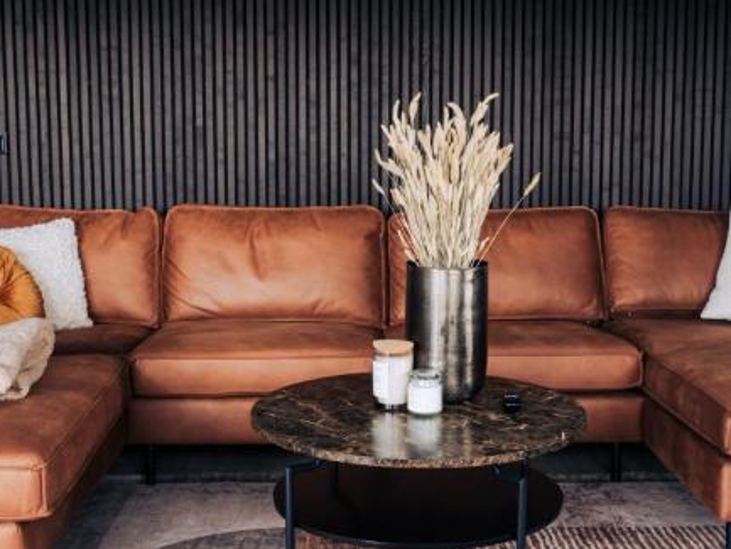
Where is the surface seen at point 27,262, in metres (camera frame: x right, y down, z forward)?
(-1.23, -0.04, 3.54)

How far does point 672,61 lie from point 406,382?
245cm

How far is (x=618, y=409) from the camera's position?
3.29m

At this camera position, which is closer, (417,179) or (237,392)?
(417,179)

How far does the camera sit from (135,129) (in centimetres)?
421

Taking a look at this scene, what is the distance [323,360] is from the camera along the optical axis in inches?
128

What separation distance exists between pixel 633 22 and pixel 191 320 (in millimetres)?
2264

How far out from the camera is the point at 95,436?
266cm

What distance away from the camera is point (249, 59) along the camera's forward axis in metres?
4.18

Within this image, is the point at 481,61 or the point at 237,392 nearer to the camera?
the point at 237,392

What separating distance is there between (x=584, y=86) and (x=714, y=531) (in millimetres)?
2047

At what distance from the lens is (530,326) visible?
3590 millimetres

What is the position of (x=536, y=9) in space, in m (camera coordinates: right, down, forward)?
(0.74, -1.14, 4.15)

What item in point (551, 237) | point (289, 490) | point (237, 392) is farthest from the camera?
point (551, 237)

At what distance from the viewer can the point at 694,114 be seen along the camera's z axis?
4216 mm

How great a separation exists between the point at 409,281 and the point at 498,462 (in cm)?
65

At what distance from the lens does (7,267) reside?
10.9 feet

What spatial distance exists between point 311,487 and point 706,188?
8.26 ft

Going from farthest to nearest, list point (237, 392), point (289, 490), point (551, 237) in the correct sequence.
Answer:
point (551, 237)
point (237, 392)
point (289, 490)

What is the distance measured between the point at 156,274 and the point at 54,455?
1607 millimetres

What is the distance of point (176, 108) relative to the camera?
4202 mm

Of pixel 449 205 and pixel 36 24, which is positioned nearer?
pixel 449 205

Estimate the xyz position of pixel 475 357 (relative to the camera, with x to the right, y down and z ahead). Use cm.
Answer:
(29, 21, 254)
